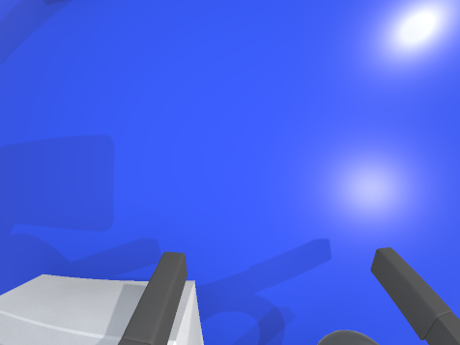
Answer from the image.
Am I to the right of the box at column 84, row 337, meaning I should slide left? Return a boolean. true
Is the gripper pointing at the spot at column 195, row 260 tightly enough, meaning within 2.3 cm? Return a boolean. false
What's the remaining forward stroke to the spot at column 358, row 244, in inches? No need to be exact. Roughly 1 in.
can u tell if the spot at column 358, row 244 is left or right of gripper Right, no doubt.
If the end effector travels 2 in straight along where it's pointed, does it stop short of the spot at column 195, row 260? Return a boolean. false
